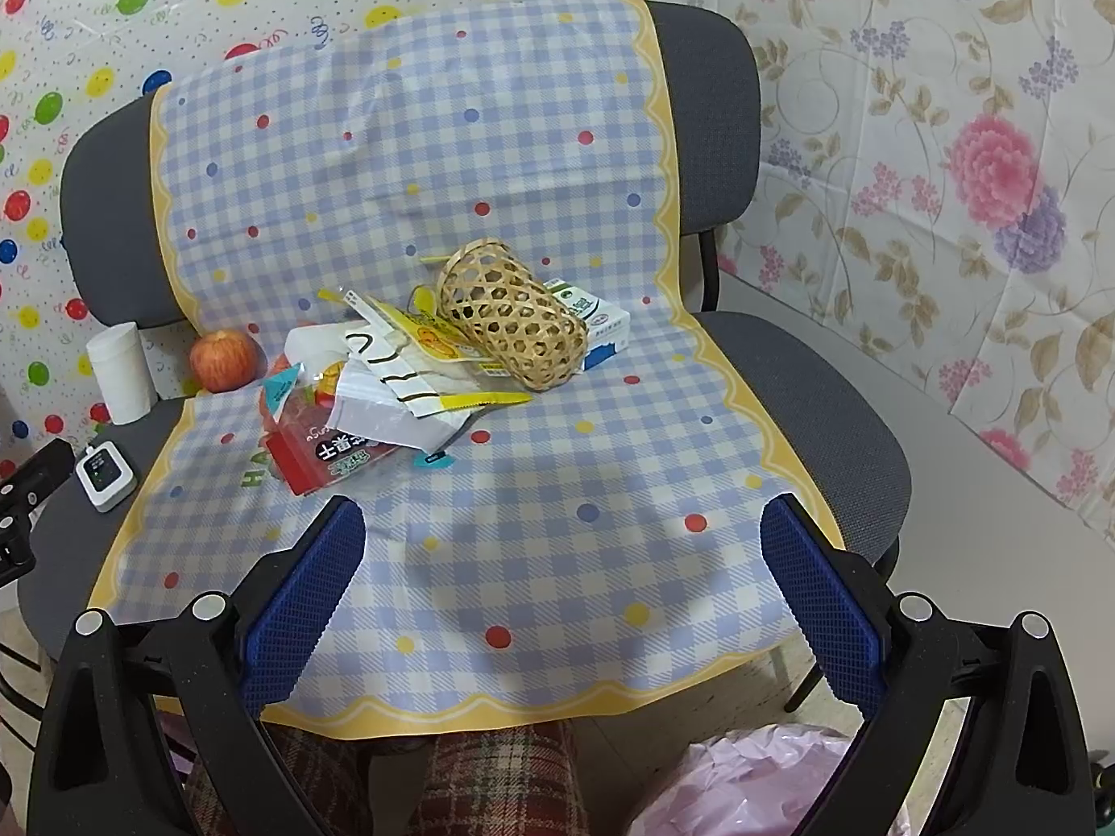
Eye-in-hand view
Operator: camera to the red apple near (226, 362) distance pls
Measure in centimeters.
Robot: about 45.1 cm
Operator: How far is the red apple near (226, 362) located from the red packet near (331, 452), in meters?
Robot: about 0.243 m
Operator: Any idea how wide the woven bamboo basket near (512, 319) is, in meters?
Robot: about 0.079 m
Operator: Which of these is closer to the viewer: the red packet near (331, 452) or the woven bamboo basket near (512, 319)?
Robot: the red packet
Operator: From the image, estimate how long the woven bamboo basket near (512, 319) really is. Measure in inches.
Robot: about 6.2 in
